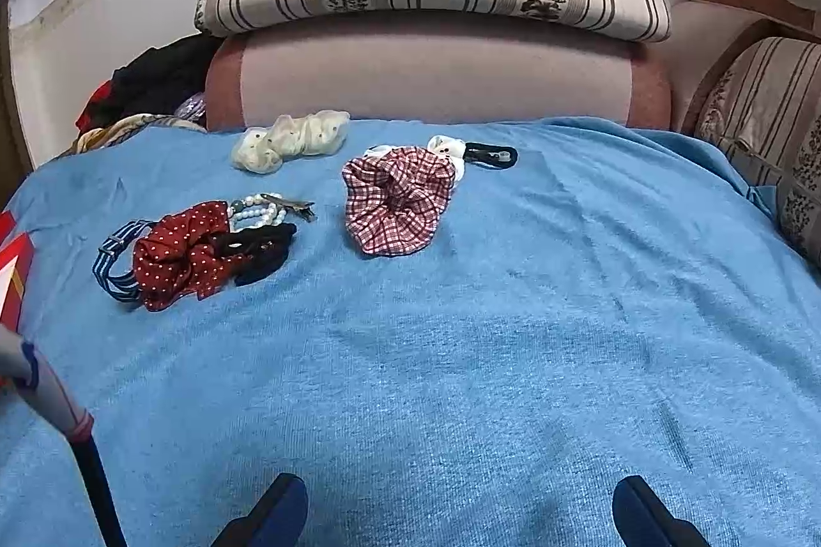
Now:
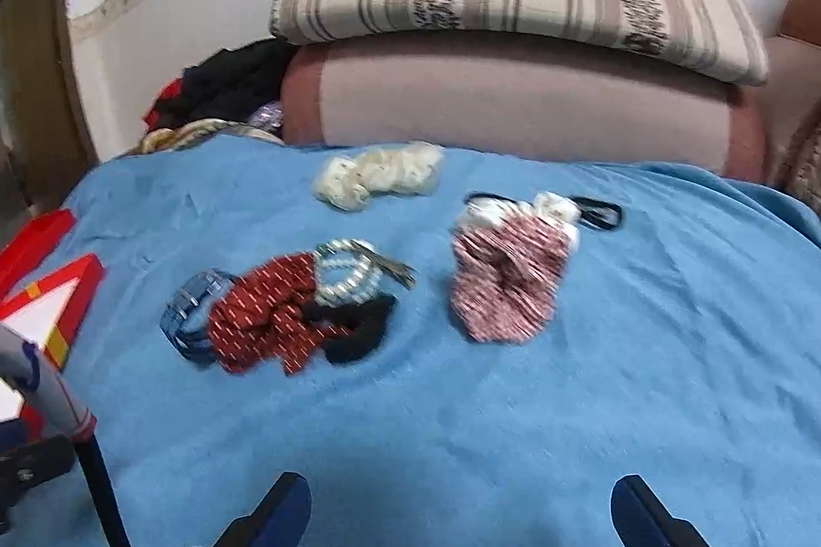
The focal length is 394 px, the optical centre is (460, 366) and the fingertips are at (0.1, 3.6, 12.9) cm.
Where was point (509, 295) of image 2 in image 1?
[397, 214]
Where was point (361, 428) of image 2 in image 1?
[263, 332]
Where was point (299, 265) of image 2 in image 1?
[213, 210]
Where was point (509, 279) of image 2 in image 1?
[394, 197]
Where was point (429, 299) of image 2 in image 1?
[328, 228]
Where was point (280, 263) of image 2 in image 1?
[197, 209]
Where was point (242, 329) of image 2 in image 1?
[161, 260]
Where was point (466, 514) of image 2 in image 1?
[356, 389]
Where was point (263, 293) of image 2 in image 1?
[181, 231]
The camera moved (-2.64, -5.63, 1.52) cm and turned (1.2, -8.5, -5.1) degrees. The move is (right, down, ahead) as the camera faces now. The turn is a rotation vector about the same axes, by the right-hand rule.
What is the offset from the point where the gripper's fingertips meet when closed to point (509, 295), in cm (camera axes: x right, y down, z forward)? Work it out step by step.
In image 1: (397, 214)
Lens distortion: too large to triangulate
Depth ~ 23.8 cm
Right of the camera = (x - centre x) * depth / focal length = (509 - 460) * 23.8 / 394 = 3.0 cm
Down from the camera = (y - centre y) * depth / focal length = (295 - 366) * 23.8 / 394 = -4.3 cm
From the fingertips = (right, down, depth) - fingertips = (3.0, -4.3, 23.8) - (0.1, 3.6, 12.9) = (2.9, -7.9, 10.9) cm
Between the fingers? no
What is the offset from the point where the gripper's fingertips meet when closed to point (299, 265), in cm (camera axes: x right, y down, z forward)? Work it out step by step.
In image 1: (213, 210)
Lens distortion: too large to triangulate
Depth ~ 24.1 cm
Right of the camera ~ -10.7 cm
Down from the camera ~ -6.7 cm
From the fingertips = (right, down, depth) - fingertips = (-10.7, -6.7, 24.1) - (0.1, 3.6, 12.9) = (-10.8, -10.3, 11.2) cm
Between the fingers? no
